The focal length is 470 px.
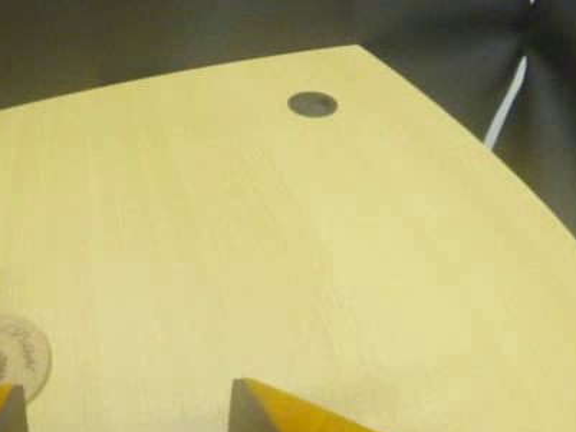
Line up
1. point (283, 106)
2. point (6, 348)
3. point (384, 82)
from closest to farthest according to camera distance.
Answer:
point (6, 348) < point (283, 106) < point (384, 82)

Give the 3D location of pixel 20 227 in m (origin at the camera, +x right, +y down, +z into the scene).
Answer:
(-0.234, 0.014, 0.359)

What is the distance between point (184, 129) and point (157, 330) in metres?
0.27

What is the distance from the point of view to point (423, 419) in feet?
0.85

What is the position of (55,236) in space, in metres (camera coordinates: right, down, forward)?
(-0.195, 0.021, 0.354)

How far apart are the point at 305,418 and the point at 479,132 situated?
0.71m

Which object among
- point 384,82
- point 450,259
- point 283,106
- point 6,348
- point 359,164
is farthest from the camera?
point 384,82

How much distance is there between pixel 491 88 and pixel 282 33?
362 millimetres

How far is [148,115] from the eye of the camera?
49.8 centimetres

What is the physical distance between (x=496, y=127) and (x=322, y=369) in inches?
22.25

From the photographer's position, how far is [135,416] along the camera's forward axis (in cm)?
24.8

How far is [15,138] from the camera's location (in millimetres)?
462

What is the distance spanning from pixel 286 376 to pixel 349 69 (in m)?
0.46

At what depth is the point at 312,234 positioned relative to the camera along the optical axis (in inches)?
14.71

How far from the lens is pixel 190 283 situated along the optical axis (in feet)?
1.08

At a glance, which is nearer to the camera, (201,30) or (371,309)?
(371,309)

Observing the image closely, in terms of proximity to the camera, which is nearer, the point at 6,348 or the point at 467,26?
the point at 6,348

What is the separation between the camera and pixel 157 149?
0.45 meters

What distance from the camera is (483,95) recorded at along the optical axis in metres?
0.68

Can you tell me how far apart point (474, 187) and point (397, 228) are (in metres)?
0.11

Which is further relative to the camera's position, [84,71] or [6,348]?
[84,71]

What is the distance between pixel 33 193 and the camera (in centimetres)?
39.3

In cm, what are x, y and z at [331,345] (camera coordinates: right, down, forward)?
(3.3, 9.6, 29.9)
